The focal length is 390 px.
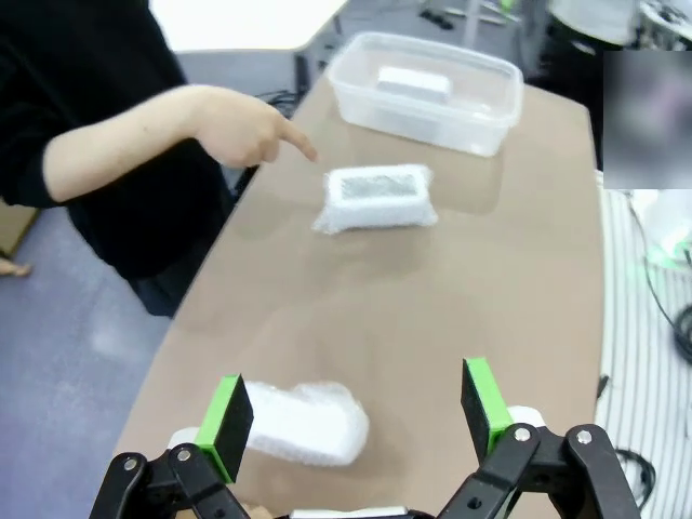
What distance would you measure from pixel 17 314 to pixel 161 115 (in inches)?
79.54

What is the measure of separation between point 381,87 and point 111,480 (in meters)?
0.713

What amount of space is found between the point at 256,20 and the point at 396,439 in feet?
3.625

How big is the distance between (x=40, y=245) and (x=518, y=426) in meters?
2.482

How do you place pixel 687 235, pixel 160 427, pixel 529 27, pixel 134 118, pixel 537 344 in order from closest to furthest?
pixel 134 118, pixel 160 427, pixel 537 344, pixel 687 235, pixel 529 27

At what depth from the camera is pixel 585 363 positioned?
0.470 metres

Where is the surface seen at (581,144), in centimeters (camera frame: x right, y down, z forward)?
(46.9, -24.6, 67.5)

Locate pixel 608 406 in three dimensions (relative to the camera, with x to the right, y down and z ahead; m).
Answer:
(0.453, 0.246, 0.554)

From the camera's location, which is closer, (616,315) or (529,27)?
(616,315)

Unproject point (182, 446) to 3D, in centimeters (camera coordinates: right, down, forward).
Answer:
(-4.7, 5.1, 9.6)

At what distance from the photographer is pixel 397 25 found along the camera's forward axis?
260.3 centimetres

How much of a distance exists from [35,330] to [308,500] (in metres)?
1.899

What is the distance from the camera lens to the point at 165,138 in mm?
390

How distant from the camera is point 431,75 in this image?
0.668 m

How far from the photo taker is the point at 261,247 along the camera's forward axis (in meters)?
0.576

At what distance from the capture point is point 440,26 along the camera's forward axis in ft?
8.536

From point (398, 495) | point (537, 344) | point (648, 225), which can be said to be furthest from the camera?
point (648, 225)

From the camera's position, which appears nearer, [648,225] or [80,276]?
[648,225]

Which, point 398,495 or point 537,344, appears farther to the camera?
point 537,344

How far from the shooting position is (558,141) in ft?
2.223

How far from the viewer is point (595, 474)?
7.1cm

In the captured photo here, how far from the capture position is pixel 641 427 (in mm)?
526

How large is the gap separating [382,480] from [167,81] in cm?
64.4
